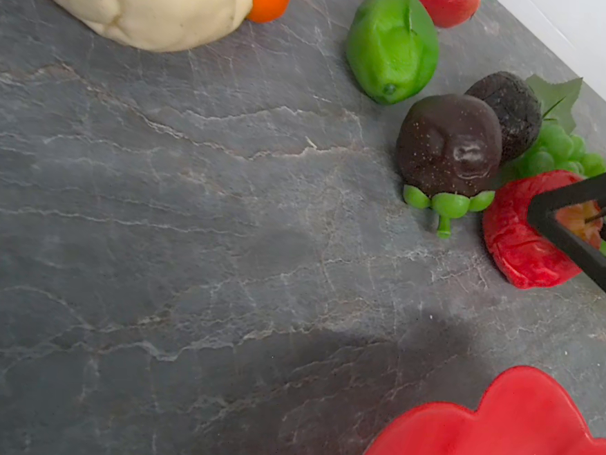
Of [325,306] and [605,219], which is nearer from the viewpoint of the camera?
[325,306]

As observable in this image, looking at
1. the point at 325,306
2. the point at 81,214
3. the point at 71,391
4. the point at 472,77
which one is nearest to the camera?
the point at 71,391

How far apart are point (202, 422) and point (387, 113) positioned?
0.193 meters

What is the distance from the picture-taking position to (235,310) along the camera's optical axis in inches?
7.60

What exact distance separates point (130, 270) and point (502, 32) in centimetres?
40.7

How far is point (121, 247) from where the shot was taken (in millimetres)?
182

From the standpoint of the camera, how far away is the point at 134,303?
0.579ft

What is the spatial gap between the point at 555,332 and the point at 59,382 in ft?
0.952

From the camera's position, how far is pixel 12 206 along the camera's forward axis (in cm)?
17.1

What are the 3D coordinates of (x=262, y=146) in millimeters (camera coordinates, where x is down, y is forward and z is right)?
(-35, 228, -16)

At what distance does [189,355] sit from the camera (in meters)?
0.179

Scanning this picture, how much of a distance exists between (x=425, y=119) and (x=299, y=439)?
15.5 cm

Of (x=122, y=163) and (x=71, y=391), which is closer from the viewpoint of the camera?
(x=71, y=391)

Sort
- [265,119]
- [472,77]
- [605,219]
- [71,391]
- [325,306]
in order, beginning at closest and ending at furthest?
[71,391] → [325,306] → [265,119] → [605,219] → [472,77]

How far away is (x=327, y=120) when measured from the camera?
0.257 meters

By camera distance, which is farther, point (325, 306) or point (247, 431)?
point (325, 306)

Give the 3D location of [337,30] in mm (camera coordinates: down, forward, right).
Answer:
(-112, 289, 23)

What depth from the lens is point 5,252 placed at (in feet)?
0.542

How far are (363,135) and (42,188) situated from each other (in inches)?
6.04

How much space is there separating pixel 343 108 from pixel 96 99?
4.77 inches

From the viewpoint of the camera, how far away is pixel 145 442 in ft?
0.534

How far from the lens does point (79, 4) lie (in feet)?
0.595

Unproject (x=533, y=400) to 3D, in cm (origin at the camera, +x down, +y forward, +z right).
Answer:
(7.6, 19.8, 10.8)
